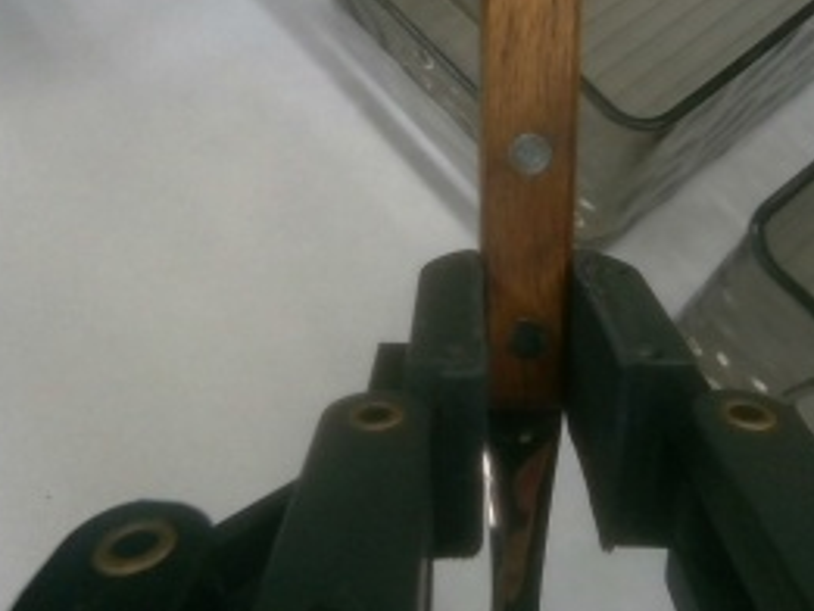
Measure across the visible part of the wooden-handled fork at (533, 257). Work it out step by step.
Real size ≈ 1.0 cm
Edge pixels: (484, 257), (569, 257)
Size in pixels = 569 - 484 = 85 px
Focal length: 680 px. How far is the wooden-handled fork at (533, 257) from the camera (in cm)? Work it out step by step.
Depth = focal length * real size / size in pixels = 680 * 1.0 / 85 = 8.0 cm
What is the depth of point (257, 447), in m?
0.20
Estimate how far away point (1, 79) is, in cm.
25.2
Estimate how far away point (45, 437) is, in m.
0.20
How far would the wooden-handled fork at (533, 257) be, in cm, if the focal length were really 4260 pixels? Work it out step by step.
Depth = focal length * real size / size in pixels = 4260 * 1.0 / 85 = 50.1 cm
